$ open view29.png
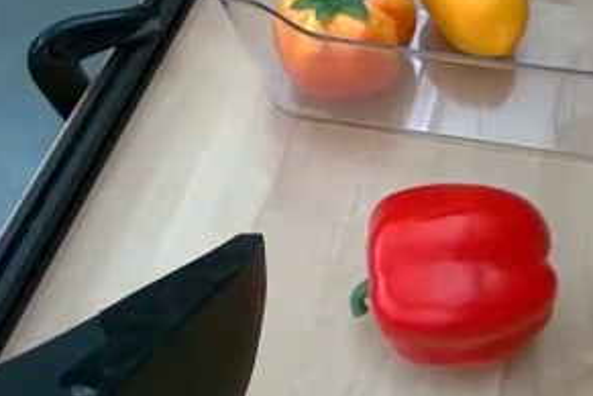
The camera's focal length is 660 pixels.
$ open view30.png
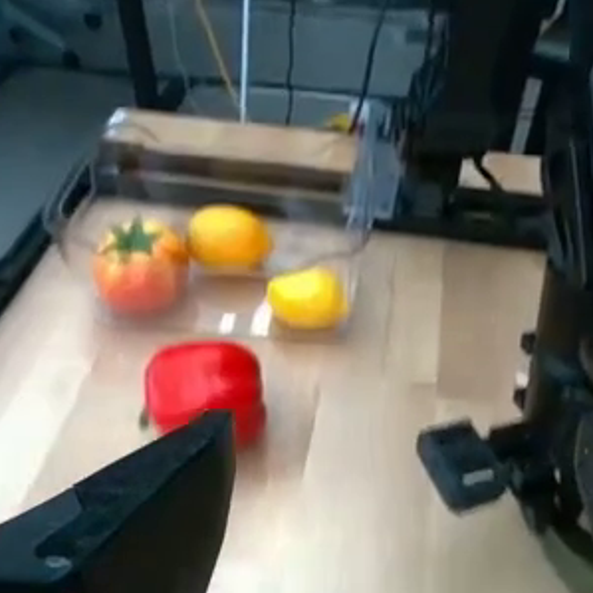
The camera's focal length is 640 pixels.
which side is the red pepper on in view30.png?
left
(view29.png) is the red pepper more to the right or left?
right
